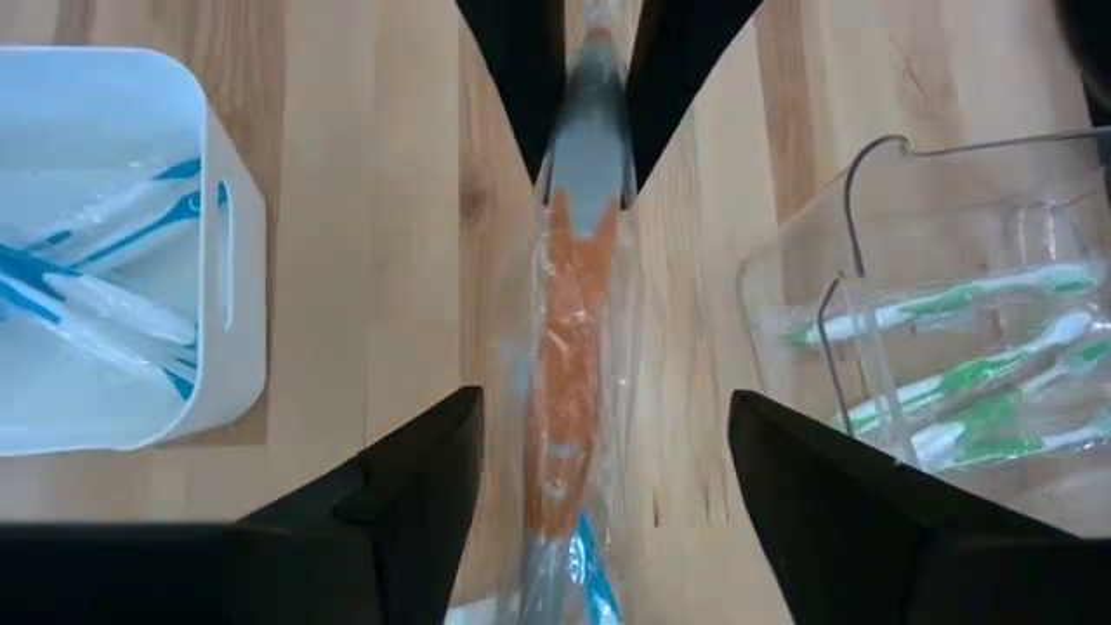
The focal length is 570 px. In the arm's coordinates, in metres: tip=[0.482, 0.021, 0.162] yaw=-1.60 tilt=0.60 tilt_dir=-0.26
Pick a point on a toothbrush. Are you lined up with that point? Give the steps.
Toothbrush: pixel (1066, 278)
Where the gripper would land if it went straight down: (525, 429)
Offset right in the picture ≈ 0.322 m
Offset up in the picture ≈ 0.087 m
Picture right, in the arm's axes = (cos(yaw), sin(yaw)) = (cos(-1.60), sin(-1.60)) = (-0.029, -1.000)
Picture up, in the arm's axes = (-sin(yaw), cos(yaw)) = (1.000, -0.029)
Move = offset right × picture right + offset up × picture up = 0.322 × (-0.029, -1.000) + 0.087 × (1.000, -0.029) = (0.078, -0.325) m
Target = tip + move = (0.482, 0.021) + (0.078, -0.325) = (0.560, -0.304) m
Length of the move = √(0.078² + (-0.325)²) = 0.334 m
Lined up (within 0.02 m)? 0.334 ≥ 0.02, so no
